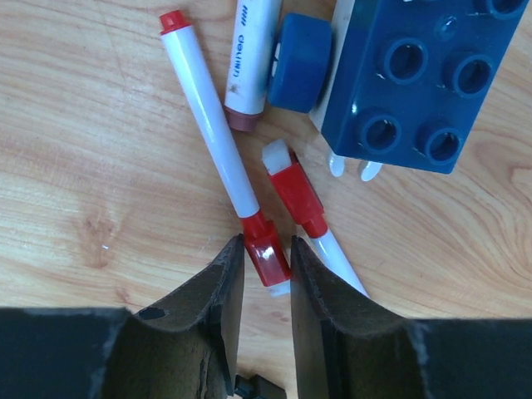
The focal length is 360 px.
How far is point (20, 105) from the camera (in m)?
0.119
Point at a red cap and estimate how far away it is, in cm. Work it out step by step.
Location: (263, 245)
Edge pixels: (250, 254), (279, 243)
Size in the image = √((279 − 250)² + (254 − 243)²) = 31 px
True size ≈ 1.2 cm
Depth = focal length × true size / size in the image = 360 × 1.2 / 31 = 13.9 cm
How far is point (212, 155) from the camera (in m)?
0.127
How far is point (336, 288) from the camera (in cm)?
9.2
